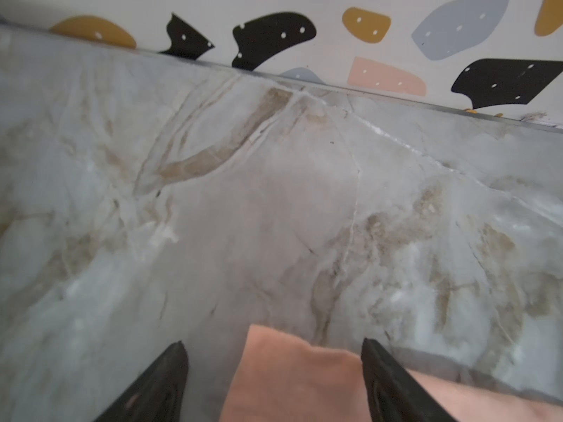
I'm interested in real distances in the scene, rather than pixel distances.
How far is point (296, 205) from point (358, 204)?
0.03 meters

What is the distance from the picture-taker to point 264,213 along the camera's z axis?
115 millimetres

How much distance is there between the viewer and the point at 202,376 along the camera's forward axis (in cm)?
9.1

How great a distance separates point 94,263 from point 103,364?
3.7 centimetres

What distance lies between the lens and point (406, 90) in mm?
171

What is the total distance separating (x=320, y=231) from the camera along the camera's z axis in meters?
0.12

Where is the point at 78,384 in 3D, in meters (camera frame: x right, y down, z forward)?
(-0.077, 0.062, 0.085)

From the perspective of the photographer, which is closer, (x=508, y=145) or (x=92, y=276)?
(x=92, y=276)

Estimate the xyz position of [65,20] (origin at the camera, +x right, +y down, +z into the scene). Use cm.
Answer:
(-12.7, -10.5, 14.0)

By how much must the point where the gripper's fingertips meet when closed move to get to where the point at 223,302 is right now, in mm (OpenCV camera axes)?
(-21, -18, 8)

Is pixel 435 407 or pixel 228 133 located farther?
pixel 228 133

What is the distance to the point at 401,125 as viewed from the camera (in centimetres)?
14.3

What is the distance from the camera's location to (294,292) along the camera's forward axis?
106 millimetres

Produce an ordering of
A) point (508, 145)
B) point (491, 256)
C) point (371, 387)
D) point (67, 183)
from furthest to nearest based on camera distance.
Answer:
point (508, 145), point (491, 256), point (67, 183), point (371, 387)

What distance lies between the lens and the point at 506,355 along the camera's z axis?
11.2 centimetres

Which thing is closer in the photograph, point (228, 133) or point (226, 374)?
point (226, 374)

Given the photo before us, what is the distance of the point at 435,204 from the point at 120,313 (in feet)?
0.52

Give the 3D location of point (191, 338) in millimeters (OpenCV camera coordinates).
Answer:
(-37, 49, 95)

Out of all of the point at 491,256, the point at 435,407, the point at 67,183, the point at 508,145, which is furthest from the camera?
the point at 508,145

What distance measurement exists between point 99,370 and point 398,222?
14.5 centimetres

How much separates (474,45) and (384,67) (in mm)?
46

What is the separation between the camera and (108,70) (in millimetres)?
124

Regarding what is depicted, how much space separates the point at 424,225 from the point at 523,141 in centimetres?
9.1

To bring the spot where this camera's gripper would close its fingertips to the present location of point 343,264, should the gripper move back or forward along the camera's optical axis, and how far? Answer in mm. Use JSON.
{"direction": "forward", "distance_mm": 21}

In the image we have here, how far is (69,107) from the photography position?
115 millimetres

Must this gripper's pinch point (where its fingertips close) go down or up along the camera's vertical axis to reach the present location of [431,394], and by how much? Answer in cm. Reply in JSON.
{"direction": "down", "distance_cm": 1.9}

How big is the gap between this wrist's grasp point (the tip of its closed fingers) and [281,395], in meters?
0.02
